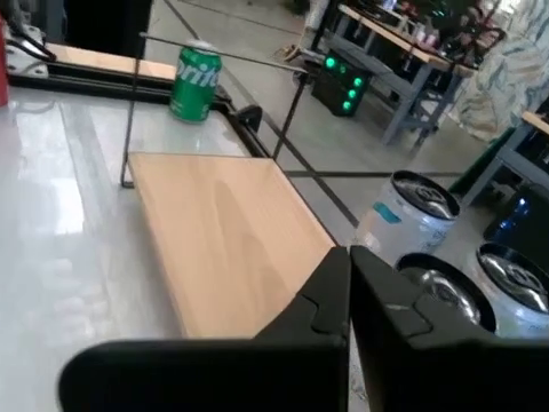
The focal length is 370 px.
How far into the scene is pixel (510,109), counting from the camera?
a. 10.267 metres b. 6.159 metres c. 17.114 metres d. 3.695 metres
d
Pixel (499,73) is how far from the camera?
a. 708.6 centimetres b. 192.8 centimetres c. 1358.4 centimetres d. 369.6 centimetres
d
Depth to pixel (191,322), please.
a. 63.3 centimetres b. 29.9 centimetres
b
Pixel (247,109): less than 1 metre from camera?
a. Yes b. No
a
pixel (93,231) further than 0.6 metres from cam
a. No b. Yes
a
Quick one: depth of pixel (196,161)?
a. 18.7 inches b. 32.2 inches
a
